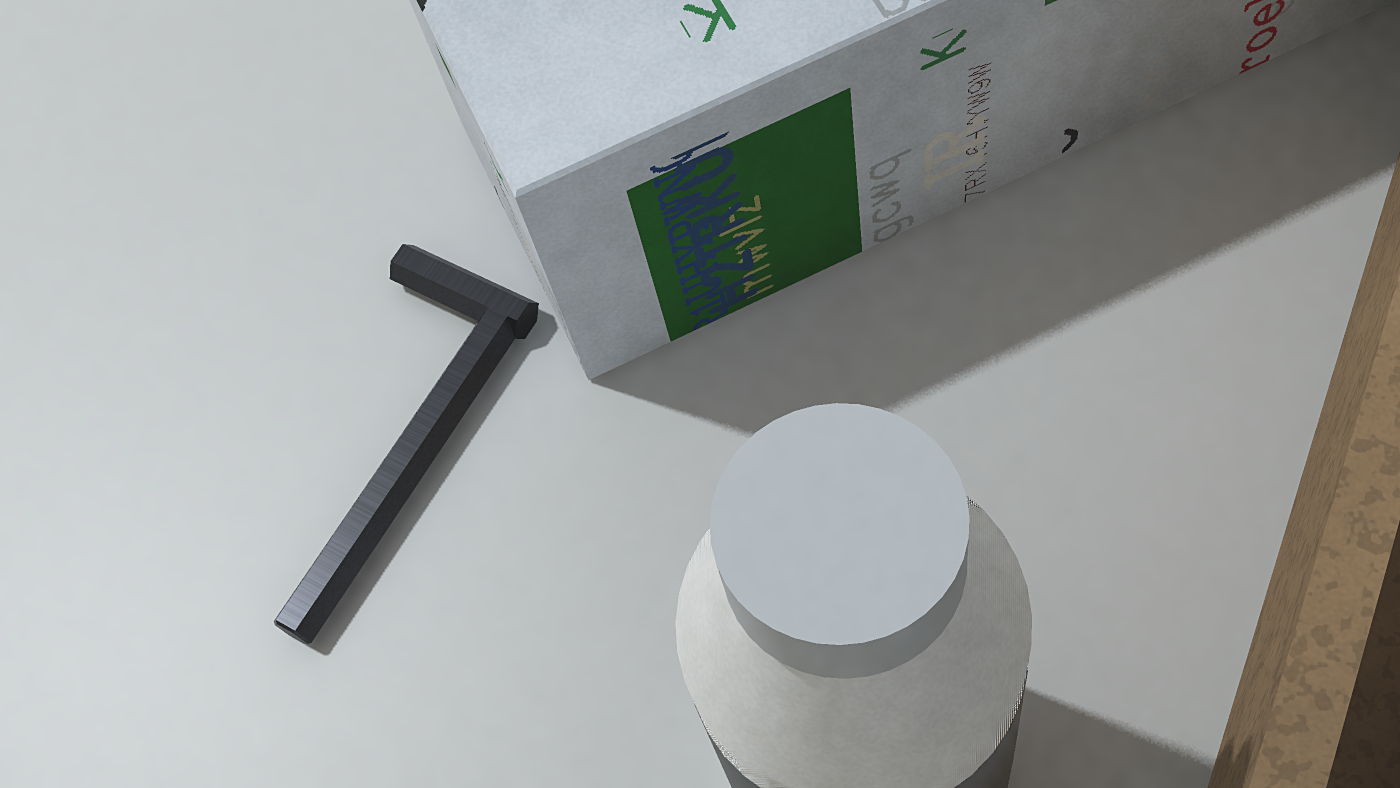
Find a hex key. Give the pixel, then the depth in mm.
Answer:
(420, 434), 333 mm

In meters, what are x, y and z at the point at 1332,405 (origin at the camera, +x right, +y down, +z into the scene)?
(0.109, 0.002, 0.297)

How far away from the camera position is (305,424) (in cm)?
34.7

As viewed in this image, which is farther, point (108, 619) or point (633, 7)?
point (108, 619)

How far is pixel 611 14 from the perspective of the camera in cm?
29.6

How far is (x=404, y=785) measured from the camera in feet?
1.021

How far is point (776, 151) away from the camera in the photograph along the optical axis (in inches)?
11.98

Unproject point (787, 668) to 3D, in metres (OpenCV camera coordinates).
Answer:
(0.011, 0.033, 0.208)

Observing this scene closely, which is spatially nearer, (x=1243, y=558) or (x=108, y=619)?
(x=1243, y=558)

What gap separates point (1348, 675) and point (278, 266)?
232 millimetres

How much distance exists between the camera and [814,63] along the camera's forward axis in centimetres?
28.8

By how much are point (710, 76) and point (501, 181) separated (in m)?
0.044

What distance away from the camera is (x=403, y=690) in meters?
0.319

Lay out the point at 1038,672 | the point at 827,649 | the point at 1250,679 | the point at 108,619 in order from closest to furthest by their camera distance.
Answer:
the point at 827,649
the point at 1250,679
the point at 1038,672
the point at 108,619

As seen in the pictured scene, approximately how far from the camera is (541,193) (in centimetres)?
28.4

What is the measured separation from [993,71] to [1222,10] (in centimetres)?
5.3

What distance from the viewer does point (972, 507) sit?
0.754 ft

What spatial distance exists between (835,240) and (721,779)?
107 mm
